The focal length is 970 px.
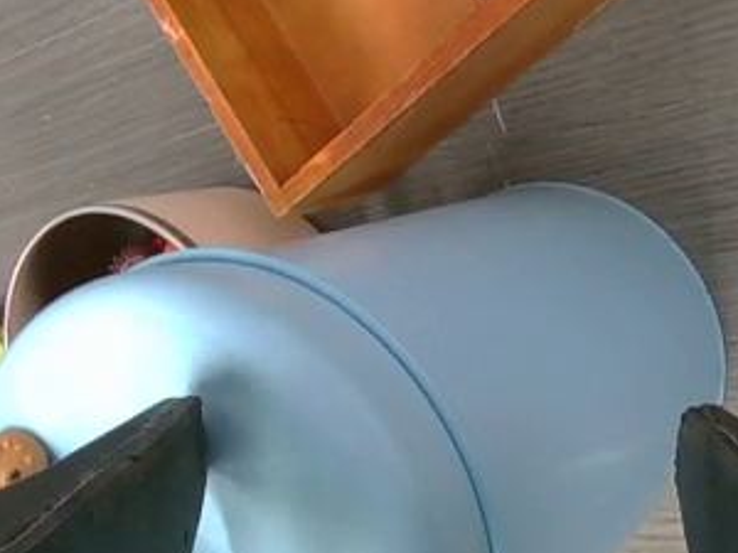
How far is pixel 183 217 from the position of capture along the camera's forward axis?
0.970 feet

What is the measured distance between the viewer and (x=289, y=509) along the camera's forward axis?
14.3 cm

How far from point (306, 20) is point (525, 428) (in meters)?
0.194

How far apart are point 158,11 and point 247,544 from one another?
194 mm

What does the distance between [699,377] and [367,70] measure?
142mm

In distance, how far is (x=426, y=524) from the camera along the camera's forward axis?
0.140 meters

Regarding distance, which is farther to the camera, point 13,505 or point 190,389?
point 190,389

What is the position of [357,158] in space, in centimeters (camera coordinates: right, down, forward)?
(-0.3, -3.2, 27.0)

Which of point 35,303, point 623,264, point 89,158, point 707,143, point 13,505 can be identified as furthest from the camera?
point 89,158

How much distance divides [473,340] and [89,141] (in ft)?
0.876

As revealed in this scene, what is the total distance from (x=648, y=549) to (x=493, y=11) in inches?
6.55

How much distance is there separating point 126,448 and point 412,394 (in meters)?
0.046

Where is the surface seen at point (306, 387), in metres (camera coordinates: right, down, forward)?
(-0.009, 0.016, 0.144)

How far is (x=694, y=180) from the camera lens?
0.257 meters

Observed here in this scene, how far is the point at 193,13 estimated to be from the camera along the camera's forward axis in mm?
297

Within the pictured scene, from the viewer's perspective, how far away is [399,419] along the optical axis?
0.145 meters

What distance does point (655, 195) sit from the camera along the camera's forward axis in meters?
0.265

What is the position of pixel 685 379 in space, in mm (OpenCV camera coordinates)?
(78, 25, 231)

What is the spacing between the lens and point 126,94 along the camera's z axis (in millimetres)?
377

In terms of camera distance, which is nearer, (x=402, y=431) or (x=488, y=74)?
(x=402, y=431)

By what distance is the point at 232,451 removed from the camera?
14.8cm

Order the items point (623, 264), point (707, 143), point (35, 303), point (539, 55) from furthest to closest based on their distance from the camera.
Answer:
1. point (35, 303)
2. point (539, 55)
3. point (707, 143)
4. point (623, 264)
